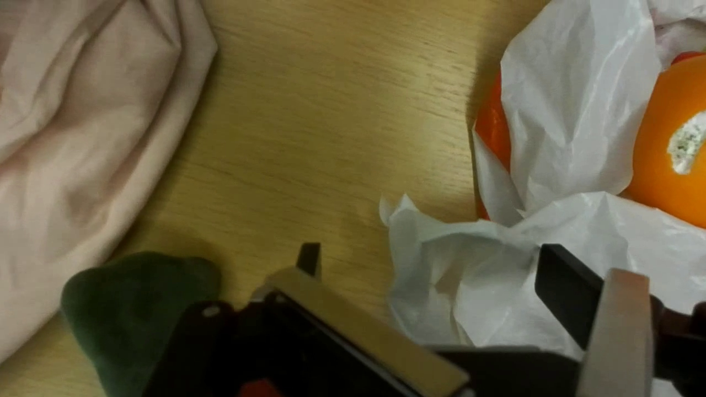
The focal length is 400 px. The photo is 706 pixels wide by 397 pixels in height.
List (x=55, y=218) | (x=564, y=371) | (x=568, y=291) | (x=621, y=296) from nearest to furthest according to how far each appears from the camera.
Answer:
(x=564, y=371), (x=621, y=296), (x=568, y=291), (x=55, y=218)

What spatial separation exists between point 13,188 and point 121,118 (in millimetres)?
58

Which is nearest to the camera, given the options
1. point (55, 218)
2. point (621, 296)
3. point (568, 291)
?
point (621, 296)

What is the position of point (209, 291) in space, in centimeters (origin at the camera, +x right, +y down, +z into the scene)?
(-7.3, 4.5, 20.3)

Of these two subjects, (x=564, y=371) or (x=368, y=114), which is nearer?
(x=564, y=371)

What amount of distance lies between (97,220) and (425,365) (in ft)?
0.617

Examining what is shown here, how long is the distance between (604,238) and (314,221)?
0.135 m

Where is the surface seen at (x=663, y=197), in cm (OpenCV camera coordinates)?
(13.2, -0.1, 17.3)

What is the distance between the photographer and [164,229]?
21.2cm

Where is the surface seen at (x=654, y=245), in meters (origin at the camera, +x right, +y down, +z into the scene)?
(0.123, 0.018, 0.166)

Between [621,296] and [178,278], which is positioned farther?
[178,278]

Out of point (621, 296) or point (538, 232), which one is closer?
point (621, 296)

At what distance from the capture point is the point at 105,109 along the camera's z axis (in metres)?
0.187

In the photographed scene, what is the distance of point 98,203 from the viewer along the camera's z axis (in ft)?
0.653

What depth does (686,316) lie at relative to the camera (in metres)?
0.118

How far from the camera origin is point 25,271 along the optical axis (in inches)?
7.67

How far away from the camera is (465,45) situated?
0.738ft

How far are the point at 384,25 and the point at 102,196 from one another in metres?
0.169

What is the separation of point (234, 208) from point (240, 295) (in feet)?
0.153

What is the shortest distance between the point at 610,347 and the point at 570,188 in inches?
4.68

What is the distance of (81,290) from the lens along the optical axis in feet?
0.574

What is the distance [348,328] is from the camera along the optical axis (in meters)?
0.089

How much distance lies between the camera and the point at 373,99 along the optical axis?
22.1 centimetres
